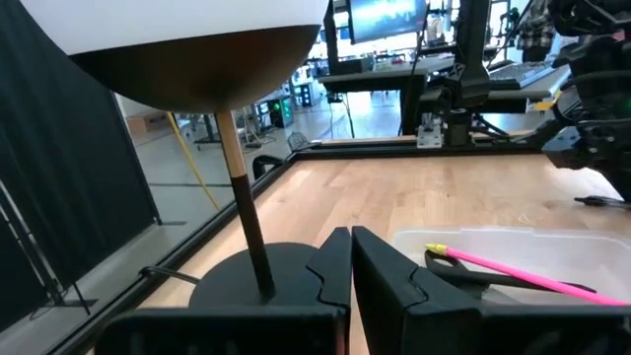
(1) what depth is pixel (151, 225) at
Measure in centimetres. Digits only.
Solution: 238.2
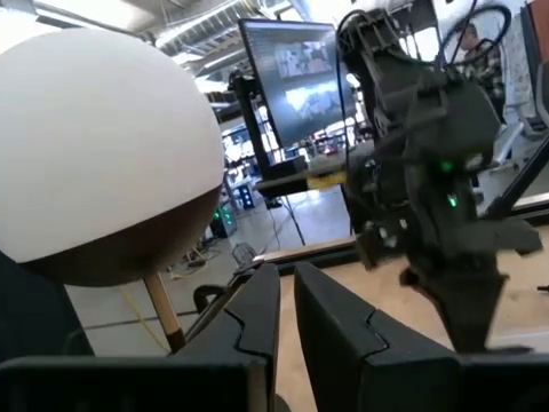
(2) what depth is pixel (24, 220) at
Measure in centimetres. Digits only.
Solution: 21.8
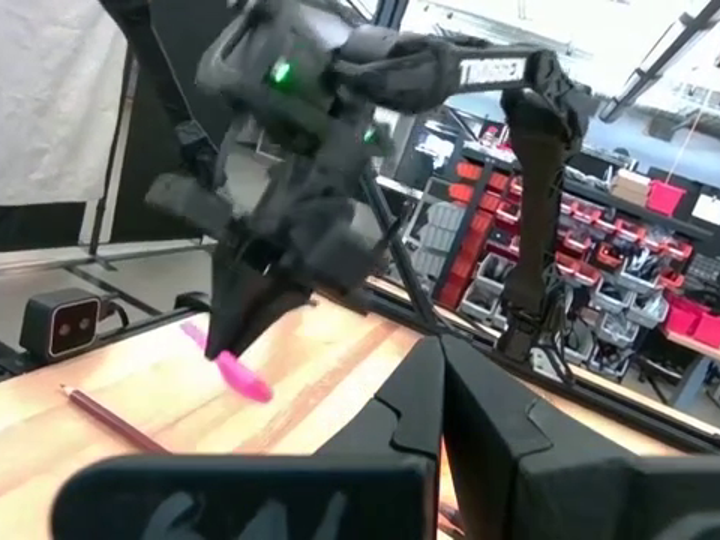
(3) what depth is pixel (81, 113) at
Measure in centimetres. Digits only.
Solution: 218.4
